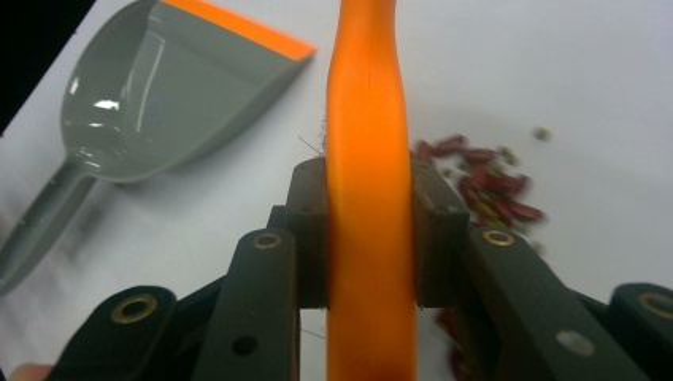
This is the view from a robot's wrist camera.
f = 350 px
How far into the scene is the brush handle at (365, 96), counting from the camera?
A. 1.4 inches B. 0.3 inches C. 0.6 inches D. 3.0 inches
D
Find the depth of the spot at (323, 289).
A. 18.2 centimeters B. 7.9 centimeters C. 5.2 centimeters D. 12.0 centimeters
B
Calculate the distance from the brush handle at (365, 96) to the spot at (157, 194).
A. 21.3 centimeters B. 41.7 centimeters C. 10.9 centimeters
A
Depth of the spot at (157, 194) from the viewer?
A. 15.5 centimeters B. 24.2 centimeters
B
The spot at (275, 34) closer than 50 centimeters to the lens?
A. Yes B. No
A
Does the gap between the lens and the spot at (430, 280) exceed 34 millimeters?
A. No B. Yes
B
